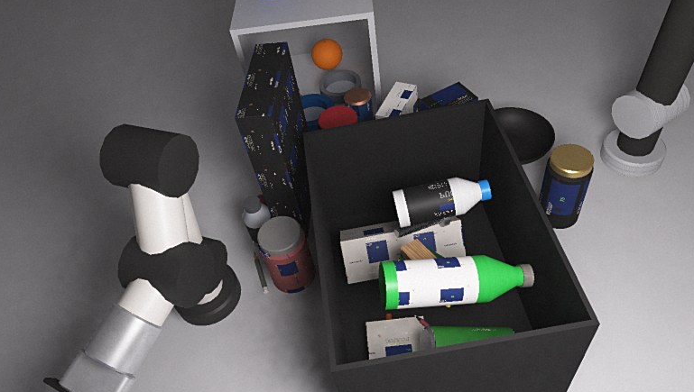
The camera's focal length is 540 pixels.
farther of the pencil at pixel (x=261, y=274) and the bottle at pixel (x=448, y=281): The pencil.
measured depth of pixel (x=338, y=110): 99.8 centimeters.
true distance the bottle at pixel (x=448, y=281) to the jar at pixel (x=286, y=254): 28.0 centimeters.
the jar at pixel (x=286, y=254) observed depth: 83.8 centimeters.
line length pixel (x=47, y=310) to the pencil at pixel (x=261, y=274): 39.4 centimeters.
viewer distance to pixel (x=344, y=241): 85.2 centimeters.
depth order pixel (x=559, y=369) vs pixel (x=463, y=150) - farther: Pixel (x=463, y=150).
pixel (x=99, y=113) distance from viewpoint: 133.1 centimeters.
